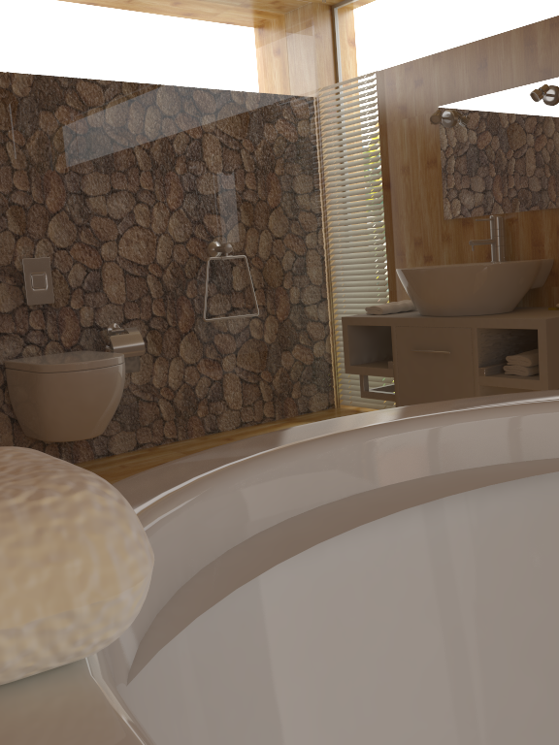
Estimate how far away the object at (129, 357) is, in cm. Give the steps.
Opposite edges: (107, 347), (143, 347)
Physical span ≈ 16.2 cm
Span in pixels = 143 − 107 = 36 px
Focal length ≈ 860 px
Depth = focal length × physical span / span in pixels = 860 × 16.2 / 36 = 387.0 cm
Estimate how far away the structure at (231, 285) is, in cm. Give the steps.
Opposite edges: (227, 241), (227, 320)
Physical span ≈ 39.1 cm
Span in pixels = 320 − 241 = 79 px
Depth = focal length × physical span / span in pixels = 860 × 39.1 / 79 = 425.6 cm
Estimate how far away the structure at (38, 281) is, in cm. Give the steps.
Opposite edges: (36, 257), (40, 304)
Physical span ≈ 20.4 cm
Span in pixels = √((40 − 36)² + (304 − 257)²) = 47 px
Depth = focal length × physical span / span in pixels = 860 × 20.4 / 47 = 373.3 cm
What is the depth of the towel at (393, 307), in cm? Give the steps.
Opposite edges: (365, 311), (414, 304)
Physical span ≈ 23.1 cm
Span in pixels = √((414 − 365)² + (311 − 304)²) = 49 px
Depth = focal length × physical span / span in pixels = 860 × 23.1 / 49 = 405.4 cm
